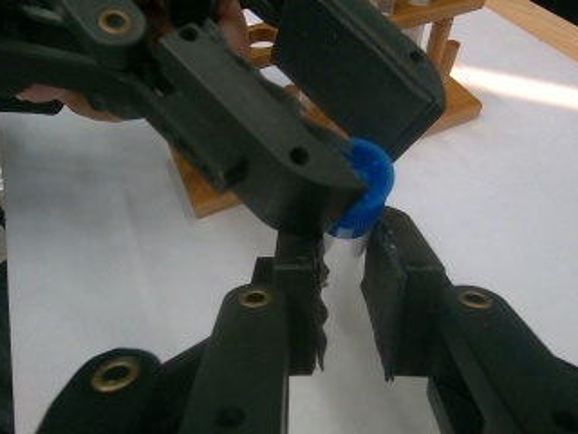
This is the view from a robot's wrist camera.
Question: Which is closer to the camera if you compare pixel 65,355 and pixel 438,165?
Answer: Pixel 65,355.

Question: Which is closer to the camera if you compare pixel 82,320 and pixel 522,134?
Answer: Pixel 82,320.

Question: Could you estimate how far pixel 477,266 is from the camera?
Answer: ~23.7 cm.

Question: Pixel 259,58 is how far from the camera?
Answer: ~23.2 cm.

Question: Could you check if pixel 15,324 is closer to the camera than 10 cm?
Answer: No.

Question: How far do you reckon pixel 15,324 is from pixel 522,134?
Answer: ~37.3 cm.

